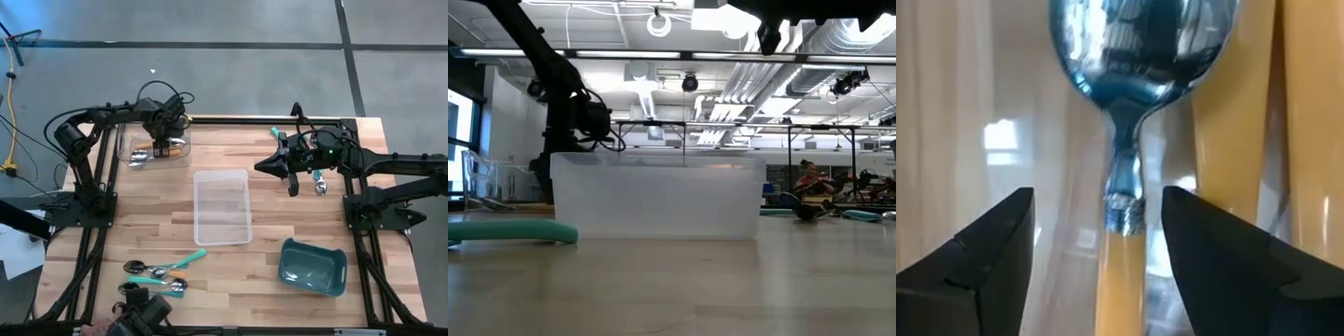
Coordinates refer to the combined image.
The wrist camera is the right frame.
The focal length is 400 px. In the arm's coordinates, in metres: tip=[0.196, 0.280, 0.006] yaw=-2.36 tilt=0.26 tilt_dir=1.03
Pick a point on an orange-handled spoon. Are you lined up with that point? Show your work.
Orange-handled spoon: pixel (1144, 21)
Where the gripper would land: (1102, 206)
Offset right in the image: about 0.008 m
Offset up in the image: about 0.051 m
Image right, in the arm's axes = (cos(yaw), sin(yaw)) = (cos(-2.36), sin(-2.36)) = (-0.710, -0.704)
Image up, in the arm's axes = (-sin(yaw), cos(yaw)) = (0.704, -0.710)
Move = offset right * image right + offset up * image up = 0.008 * (-0.710, -0.704) + 0.051 * (0.704, -0.710) = (0.030, -0.042) m
Goal = tip + move = (0.196, 0.280) + (0.030, -0.042) = (0.226, 0.238) m
Distance to move = sqrt(0.030^2 + (-0.042)^2) = 0.052 m
Lined up (within 0.02 m)? 0.052 >= 0.02, so no
